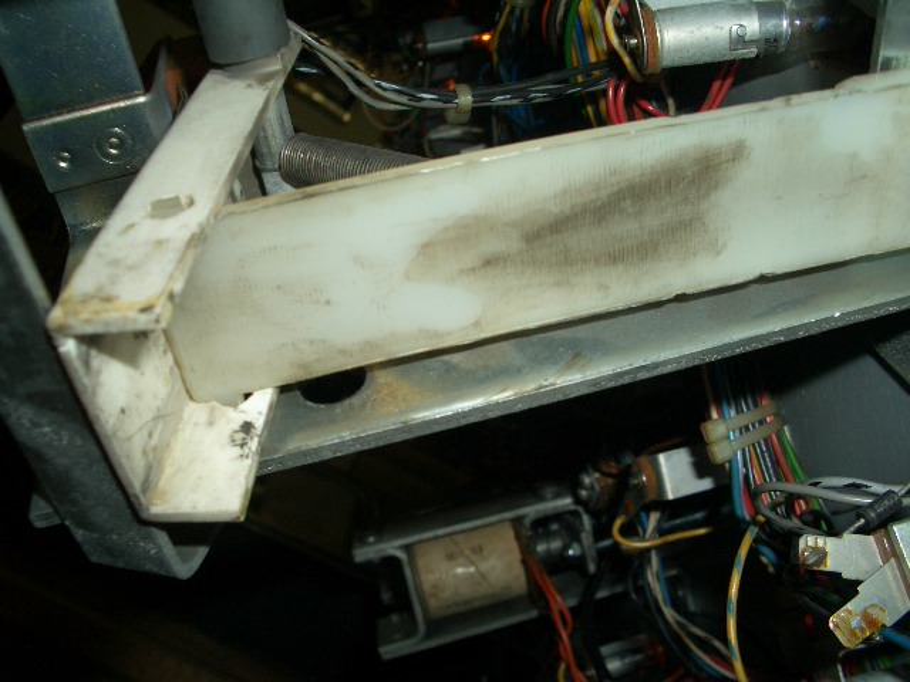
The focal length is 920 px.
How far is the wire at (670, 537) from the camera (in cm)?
26.0
